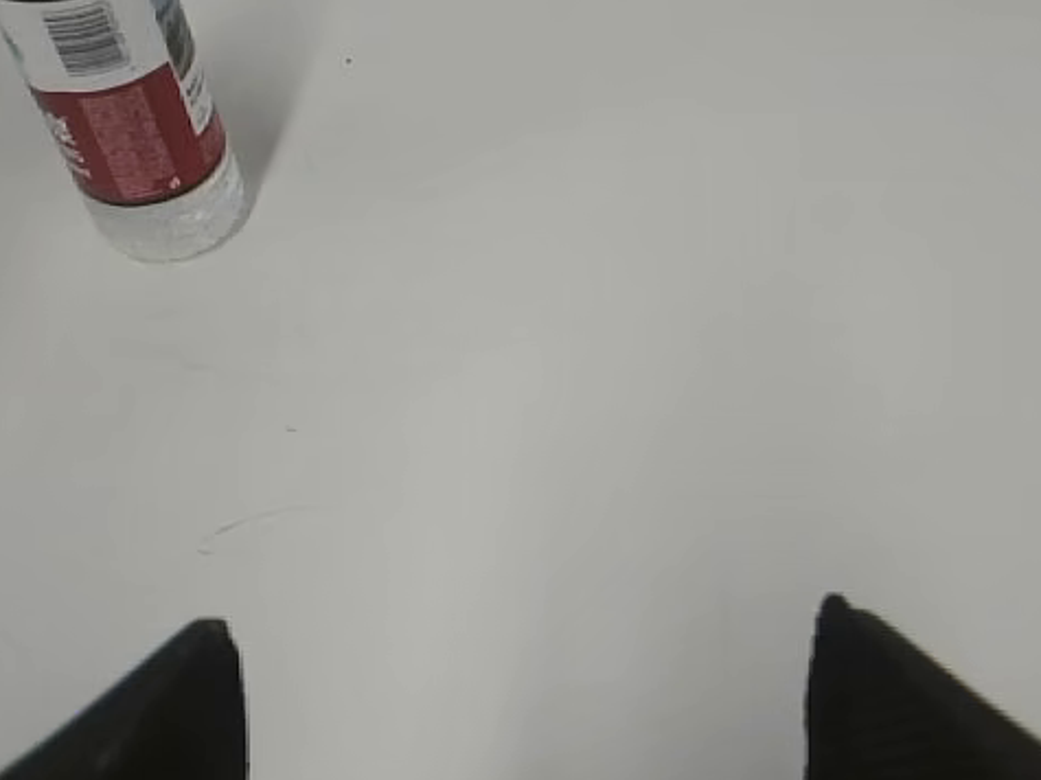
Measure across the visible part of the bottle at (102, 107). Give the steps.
Actual size ≈ 5.7 cm
Edge pixels: (50, 132), (195, 64)
Size in the image = √((195 - 50)² + (132 - 64)²) = 160 px
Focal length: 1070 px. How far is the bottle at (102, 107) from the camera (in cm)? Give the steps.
Distance from the camera = focal length × actual size / size in the image = 1070 × 5.7 / 160 = 38.1 cm
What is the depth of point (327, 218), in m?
0.46
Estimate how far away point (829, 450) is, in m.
0.39
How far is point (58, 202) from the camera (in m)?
0.47
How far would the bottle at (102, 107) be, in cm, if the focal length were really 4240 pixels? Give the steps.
Distance from the camera = focal length × actual size / size in the image = 4240 × 5.7 / 160 = 151.1 cm
